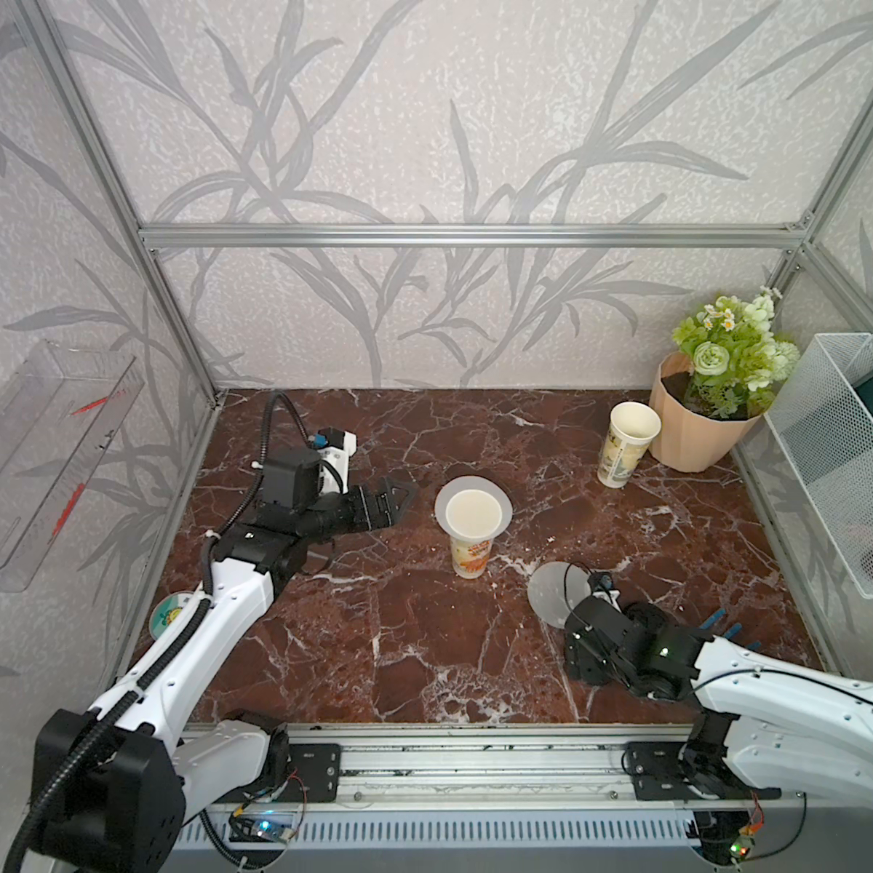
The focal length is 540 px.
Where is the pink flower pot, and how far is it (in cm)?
(683, 437), 99.3 cm
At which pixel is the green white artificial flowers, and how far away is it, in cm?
(738, 359), 87.9 cm
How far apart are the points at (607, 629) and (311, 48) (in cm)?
88.7
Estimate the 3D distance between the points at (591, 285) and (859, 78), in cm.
47.9
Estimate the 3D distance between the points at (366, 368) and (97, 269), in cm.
54.3
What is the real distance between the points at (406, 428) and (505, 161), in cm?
54.9
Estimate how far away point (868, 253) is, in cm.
85.4
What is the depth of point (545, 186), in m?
0.921
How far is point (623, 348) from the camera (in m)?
1.194
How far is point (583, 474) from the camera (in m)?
1.092
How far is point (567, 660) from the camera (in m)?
0.776
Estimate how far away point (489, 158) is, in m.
0.882
